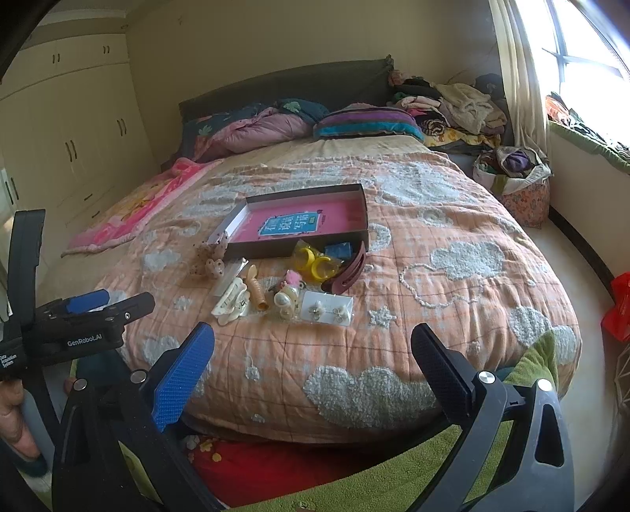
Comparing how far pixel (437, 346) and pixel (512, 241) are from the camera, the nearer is pixel (437, 346).
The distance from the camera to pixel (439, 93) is 55.0 inches.
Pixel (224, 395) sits 10.5 inches from the camera.
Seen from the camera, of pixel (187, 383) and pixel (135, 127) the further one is pixel (135, 127).
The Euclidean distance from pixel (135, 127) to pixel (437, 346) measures 132.4 inches.
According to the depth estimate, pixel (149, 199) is 36.8 inches from the camera.
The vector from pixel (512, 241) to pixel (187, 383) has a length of 20.6 inches.
